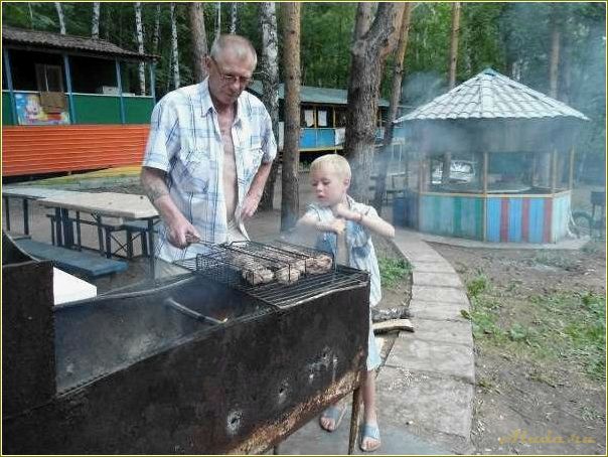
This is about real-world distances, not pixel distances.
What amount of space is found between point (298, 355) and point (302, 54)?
3965 centimetres

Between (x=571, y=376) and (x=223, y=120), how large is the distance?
3593 millimetres

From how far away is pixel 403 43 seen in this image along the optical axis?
1102cm

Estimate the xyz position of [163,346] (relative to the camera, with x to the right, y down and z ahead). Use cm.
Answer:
(-44, 37, 152)

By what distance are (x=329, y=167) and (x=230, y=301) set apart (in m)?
0.94

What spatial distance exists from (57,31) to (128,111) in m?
11.8

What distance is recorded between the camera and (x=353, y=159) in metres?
6.62

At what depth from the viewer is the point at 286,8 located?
7.16 metres

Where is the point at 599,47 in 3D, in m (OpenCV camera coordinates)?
(11.81, -7.22, 19.52)

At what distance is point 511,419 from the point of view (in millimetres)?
3432

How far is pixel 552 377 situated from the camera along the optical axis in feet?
13.5

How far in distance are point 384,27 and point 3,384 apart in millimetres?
5979

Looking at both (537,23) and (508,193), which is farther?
(537,23)

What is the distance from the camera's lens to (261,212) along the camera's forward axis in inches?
451

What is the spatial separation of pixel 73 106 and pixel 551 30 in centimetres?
1804

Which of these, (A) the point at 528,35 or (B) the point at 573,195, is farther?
(A) the point at 528,35

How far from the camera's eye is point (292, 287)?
2158mm

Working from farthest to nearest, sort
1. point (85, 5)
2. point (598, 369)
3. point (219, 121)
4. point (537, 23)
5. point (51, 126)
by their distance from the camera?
point (85, 5)
point (537, 23)
point (51, 126)
point (598, 369)
point (219, 121)

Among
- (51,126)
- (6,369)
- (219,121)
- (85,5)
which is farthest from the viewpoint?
(85,5)

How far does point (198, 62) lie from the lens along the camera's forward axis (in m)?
9.85

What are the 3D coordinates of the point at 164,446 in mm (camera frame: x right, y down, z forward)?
(-448, 701, 1569)

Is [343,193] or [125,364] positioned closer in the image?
[125,364]

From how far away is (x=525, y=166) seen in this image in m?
13.7
